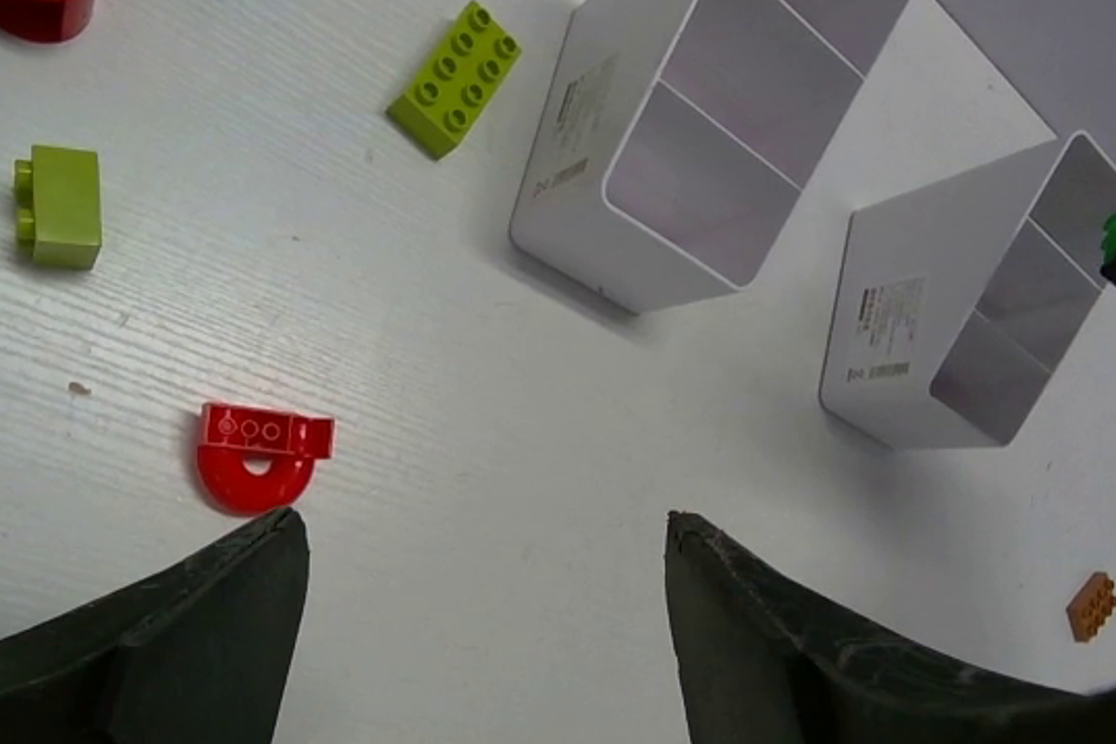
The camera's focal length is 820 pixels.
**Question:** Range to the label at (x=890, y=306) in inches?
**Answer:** 19.1

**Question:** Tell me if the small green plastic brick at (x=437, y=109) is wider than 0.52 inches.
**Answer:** Yep

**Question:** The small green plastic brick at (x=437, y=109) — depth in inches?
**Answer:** 13.8

